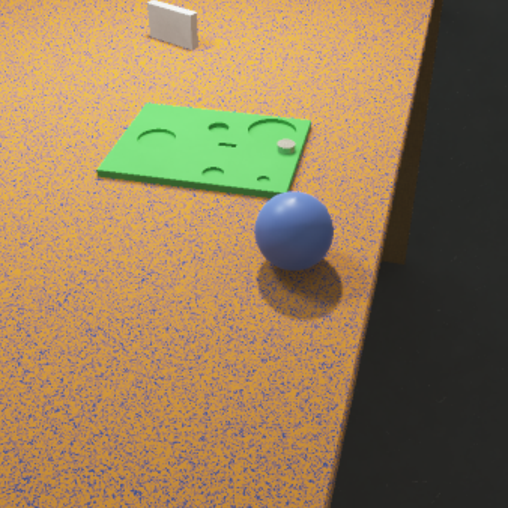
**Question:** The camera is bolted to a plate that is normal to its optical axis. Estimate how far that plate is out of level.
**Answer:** 51°

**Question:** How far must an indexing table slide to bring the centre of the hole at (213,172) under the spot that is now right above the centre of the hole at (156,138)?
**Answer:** 10 centimetres

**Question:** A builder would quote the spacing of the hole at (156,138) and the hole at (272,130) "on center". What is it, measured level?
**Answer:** 13 centimetres

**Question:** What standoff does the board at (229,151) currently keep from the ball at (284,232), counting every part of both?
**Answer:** 6 centimetres

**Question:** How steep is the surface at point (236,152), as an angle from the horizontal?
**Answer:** 2°

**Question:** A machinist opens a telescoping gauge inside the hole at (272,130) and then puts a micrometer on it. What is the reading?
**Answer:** 5 centimetres

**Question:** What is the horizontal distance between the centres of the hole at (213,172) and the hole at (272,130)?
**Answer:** 11 centimetres

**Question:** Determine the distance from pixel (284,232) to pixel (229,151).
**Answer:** 21 centimetres

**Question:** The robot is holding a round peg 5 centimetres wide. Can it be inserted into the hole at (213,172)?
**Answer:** nope

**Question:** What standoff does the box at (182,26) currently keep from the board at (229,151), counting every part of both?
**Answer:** 18 centimetres

